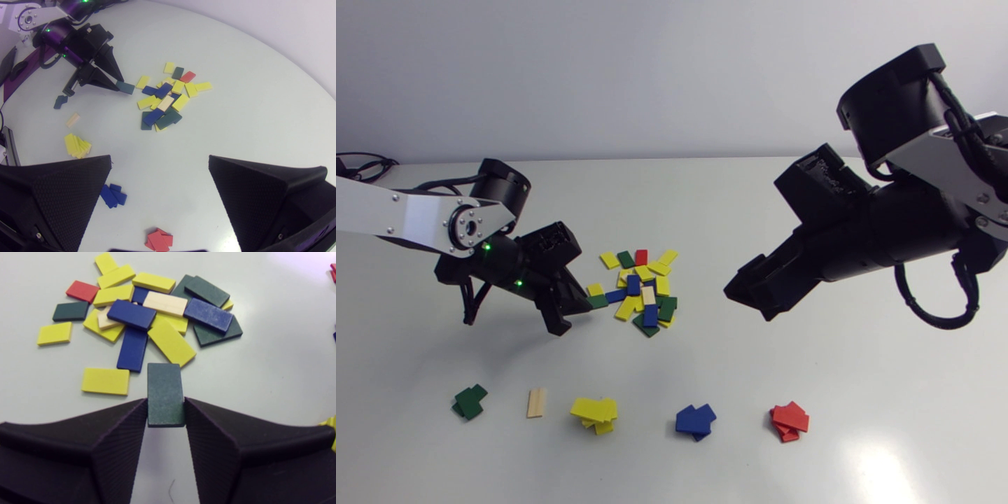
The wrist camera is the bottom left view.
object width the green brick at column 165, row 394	2 cm
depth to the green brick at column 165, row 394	13 cm
